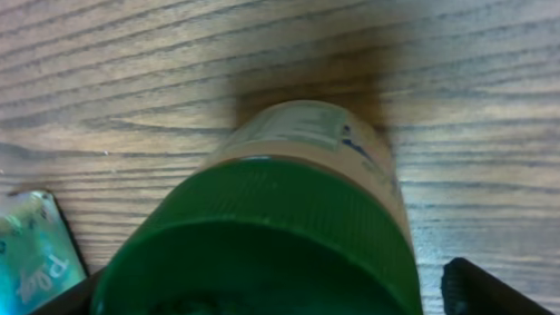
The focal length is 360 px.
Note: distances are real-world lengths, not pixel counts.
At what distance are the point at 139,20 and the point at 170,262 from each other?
0.107 metres

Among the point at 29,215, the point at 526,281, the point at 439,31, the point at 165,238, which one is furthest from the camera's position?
the point at 29,215

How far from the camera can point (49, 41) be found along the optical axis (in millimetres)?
148

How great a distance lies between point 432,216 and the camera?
0.461 ft

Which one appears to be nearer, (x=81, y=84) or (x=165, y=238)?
(x=165, y=238)

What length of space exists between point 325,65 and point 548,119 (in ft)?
0.262

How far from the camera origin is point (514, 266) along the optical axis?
141mm

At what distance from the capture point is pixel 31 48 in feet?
0.494

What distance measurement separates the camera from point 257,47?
0.131 metres

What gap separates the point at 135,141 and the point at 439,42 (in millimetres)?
126

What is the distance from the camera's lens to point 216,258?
0.061 metres

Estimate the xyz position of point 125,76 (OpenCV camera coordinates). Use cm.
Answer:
(-6.1, -3.2, 14.6)

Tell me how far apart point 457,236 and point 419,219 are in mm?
17

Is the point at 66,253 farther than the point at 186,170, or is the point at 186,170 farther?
the point at 66,253

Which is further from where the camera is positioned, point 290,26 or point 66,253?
point 66,253

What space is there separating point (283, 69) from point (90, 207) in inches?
4.47

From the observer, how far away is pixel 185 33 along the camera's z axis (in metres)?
0.135

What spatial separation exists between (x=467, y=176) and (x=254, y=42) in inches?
3.68

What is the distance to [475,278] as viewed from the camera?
7.8cm

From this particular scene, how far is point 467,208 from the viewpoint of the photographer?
5.36 inches

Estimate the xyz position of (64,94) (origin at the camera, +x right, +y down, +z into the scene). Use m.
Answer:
(-0.090, -0.027, 0.155)

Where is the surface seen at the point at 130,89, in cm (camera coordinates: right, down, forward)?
(-6.0, -2.7, 14.8)

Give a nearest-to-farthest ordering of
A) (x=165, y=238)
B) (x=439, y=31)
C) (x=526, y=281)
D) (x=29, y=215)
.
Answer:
(x=165, y=238)
(x=439, y=31)
(x=526, y=281)
(x=29, y=215)
